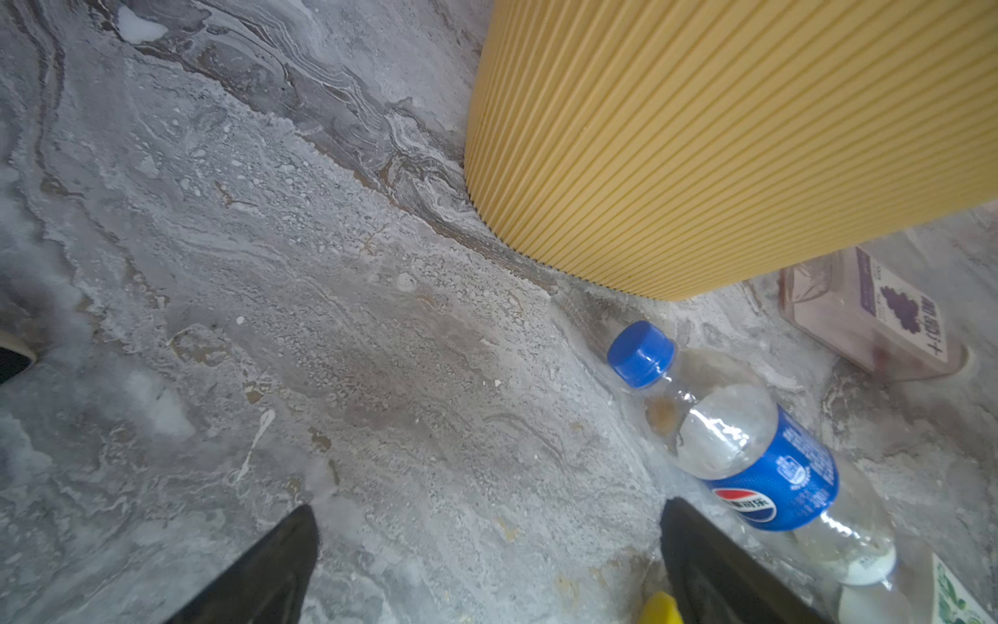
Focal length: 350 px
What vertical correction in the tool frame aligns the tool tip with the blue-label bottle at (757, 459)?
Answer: The gripper's vertical error to the blue-label bottle at (757, 459), expressed in its own frame, is 40 millimetres down.
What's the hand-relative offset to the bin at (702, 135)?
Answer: 69 millimetres to the right, 87 millimetres up and 61 millimetres forward in the hand's frame.
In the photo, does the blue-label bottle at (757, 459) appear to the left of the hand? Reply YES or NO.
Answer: NO.
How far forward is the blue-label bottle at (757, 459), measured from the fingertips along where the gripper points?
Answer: Around 57 millimetres to go.
